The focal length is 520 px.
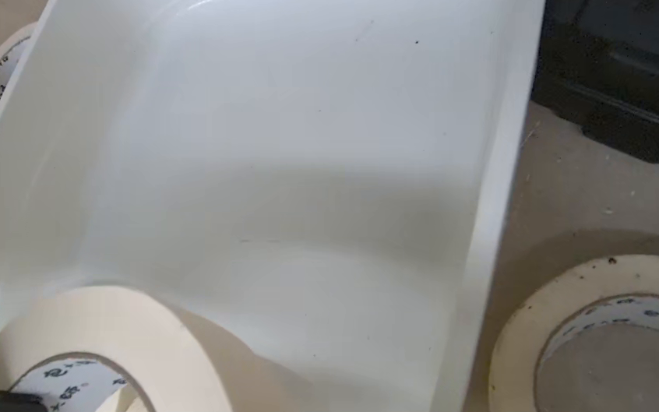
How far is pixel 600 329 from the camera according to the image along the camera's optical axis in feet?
0.93

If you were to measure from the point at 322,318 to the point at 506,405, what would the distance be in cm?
11.0

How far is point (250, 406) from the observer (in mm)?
118

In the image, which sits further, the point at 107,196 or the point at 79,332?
the point at 107,196

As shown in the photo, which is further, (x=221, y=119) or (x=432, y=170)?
(x=221, y=119)

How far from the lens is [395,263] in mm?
318

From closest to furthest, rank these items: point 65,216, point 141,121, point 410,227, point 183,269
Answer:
point 410,227
point 183,269
point 65,216
point 141,121

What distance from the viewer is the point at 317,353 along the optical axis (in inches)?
11.93

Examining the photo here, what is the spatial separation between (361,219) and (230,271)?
89mm

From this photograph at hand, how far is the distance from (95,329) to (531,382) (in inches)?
7.63

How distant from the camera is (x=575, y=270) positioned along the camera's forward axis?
0.865ft

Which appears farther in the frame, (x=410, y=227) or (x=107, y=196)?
(x=107, y=196)

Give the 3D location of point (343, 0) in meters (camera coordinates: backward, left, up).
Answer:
(-0.423, -0.005, 0.136)

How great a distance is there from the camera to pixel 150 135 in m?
0.42

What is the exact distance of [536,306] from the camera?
0.26 m

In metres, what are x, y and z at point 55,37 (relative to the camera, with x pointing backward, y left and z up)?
(-0.383, 0.204, 0.116)

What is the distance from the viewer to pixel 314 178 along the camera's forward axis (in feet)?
1.18

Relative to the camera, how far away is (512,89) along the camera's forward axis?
0.25 m

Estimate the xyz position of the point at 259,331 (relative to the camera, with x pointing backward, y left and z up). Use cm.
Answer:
(-31.9, 4.4, -7.3)

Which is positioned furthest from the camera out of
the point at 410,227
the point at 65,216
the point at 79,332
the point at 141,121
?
the point at 141,121

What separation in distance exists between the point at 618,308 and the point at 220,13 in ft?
1.15

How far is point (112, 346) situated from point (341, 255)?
212 millimetres

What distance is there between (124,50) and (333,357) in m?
0.30
